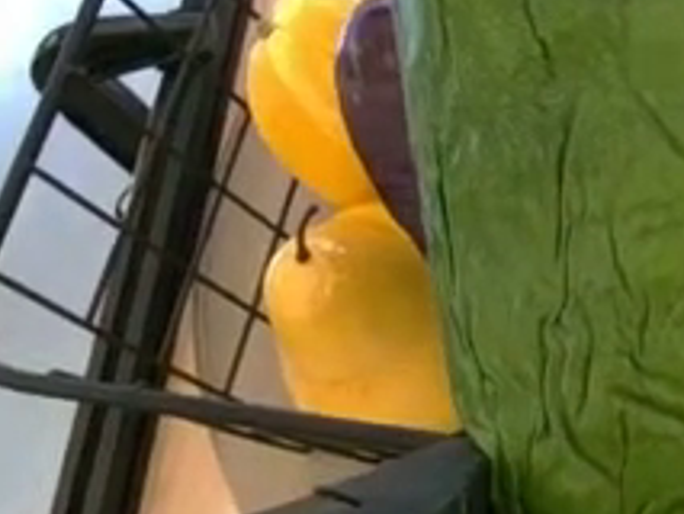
1. Looking at this photo, is the yellow pepper at (358, 316) or the cucumber at (586, 213) farther from where the picture was taken? Reply in plain English.
Out of the yellow pepper at (358, 316) and the cucumber at (586, 213), the one further from the camera is the yellow pepper.
2. Looking at this photo, is point (531, 473) or point (274, 91) farther from where the picture was taken? Reply in plain English.
Out of point (531, 473) and point (274, 91), the one further from the camera is point (274, 91).
3. Looking at this photo, is point (319, 62) or point (621, 75) farther from where the picture was taken? Reply in plain English.
Out of point (319, 62) and point (621, 75), the one further from the camera is point (319, 62).
4. Looking at this photo, is point (223, 123) or point (441, 502) farther from where the picture was taken? Reply in plain English.
Out of point (223, 123) and point (441, 502), the one further from the camera is point (223, 123).
